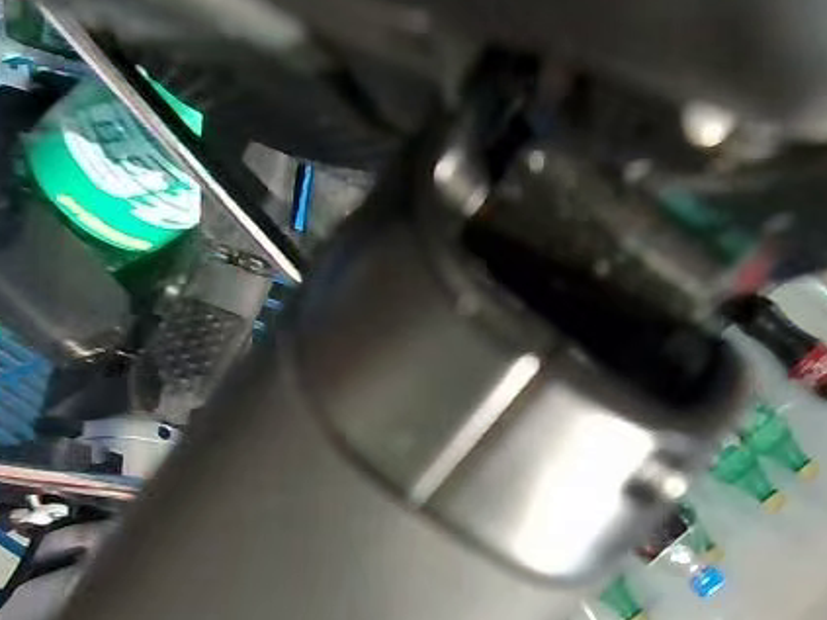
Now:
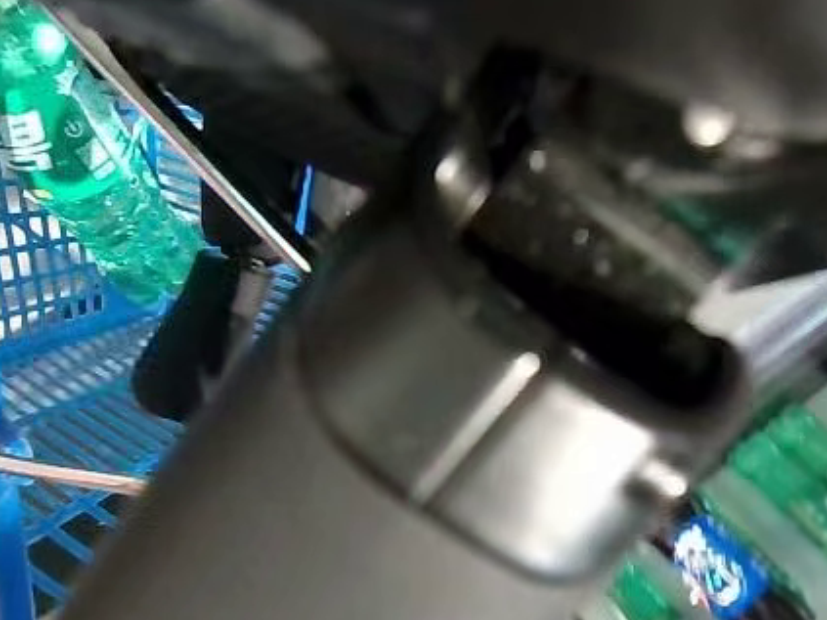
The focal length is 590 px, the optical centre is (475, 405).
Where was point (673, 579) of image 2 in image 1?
hidden
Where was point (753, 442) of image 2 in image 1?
hidden
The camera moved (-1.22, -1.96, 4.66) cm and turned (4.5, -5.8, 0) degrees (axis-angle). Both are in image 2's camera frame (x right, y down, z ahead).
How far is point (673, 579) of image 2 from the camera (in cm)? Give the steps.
In image 1: hidden, so can't triangulate
Depth ≈ 69.9 cm
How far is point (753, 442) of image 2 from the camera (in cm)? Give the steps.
In image 1: hidden, so can't triangulate
Depth ≈ 73.5 cm
